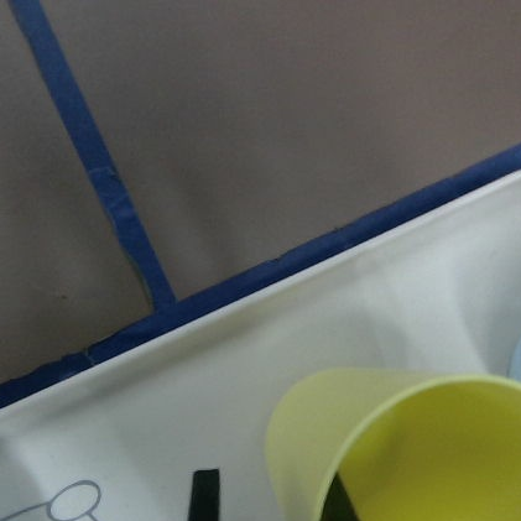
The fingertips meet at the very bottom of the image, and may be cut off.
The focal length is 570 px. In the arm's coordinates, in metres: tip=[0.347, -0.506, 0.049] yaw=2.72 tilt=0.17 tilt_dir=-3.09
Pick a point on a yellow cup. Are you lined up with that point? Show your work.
Yellow cup: at (441, 470)
Going straight down, the gripper lands at: (265, 504)
Offset right in the picture ≈ 0.068 m
Offset up in the picture ≈ -0.003 m
Picture right, in the arm's axes = (cos(yaw), sin(yaw)) = (cos(2.72), sin(2.72)) = (-0.912, 0.409)
Picture up, in the arm's axes = (-sin(yaw), cos(yaw)) = (-0.409, -0.912)
Move = offset right × picture right + offset up × picture up = 0.068 × (-0.912, 0.409) + (-0.003) × (-0.409, -0.912) = (-0.061, 0.031) m
Target = tip + move = (0.347, -0.506) + (-0.061, 0.031) = (0.286, -0.475) m
Distance to move = √((-0.061)² + 0.031²) = 0.068 m
Lined up (within 0.02 m)? 0.068 ≥ 0.02, so no
